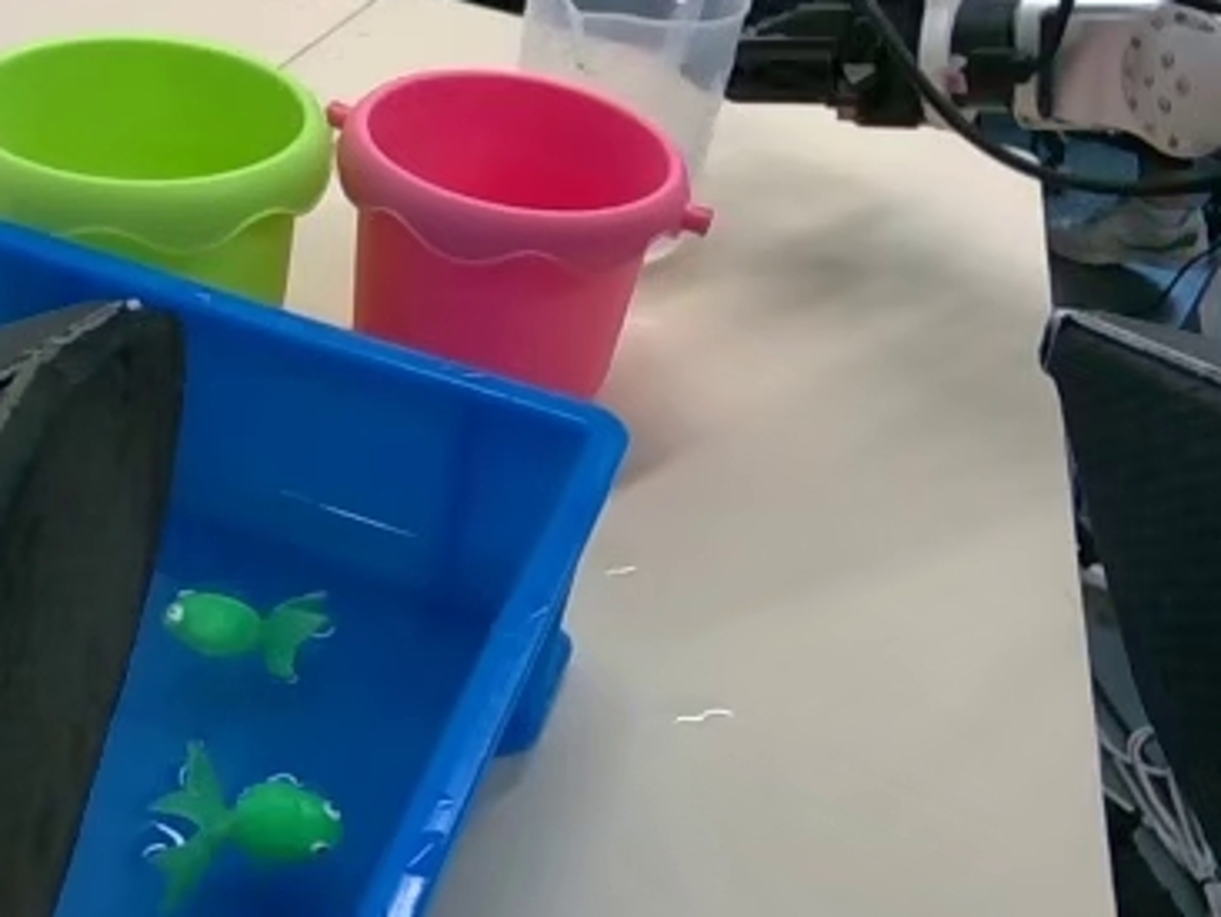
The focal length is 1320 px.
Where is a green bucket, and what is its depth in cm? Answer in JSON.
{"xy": [98, 125], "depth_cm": 43.2}
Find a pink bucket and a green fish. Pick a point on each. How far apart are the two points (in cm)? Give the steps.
Pink bucket: at (475, 261), depth ~ 36.4 cm
Green fish: at (218, 625), depth ~ 31.2 cm
Offset in the image plane ~ 10.4 cm
Depth offset = 36.4 - 31.2 = 5.2 cm
Straight-line distance = sqrt(offset in the image plane**2 + depth offset**2) = sqrt(10.4**2 + 5.2**2) = 11.6 cm
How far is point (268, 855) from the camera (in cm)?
26.5
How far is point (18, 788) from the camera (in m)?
0.065
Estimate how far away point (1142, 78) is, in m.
0.476
